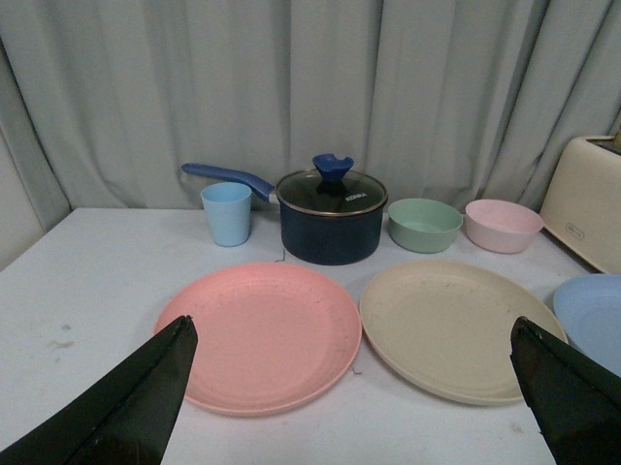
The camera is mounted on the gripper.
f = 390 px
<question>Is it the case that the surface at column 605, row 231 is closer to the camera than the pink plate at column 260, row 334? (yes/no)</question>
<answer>No</answer>
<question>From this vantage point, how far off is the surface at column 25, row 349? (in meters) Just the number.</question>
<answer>0.425</answer>
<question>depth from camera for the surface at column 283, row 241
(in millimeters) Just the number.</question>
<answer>612</answer>
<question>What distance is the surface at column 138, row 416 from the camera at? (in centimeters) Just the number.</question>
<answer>7.4</answer>
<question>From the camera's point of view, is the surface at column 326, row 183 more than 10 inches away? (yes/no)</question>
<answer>Yes</answer>
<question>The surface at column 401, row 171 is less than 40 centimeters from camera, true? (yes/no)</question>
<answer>No</answer>
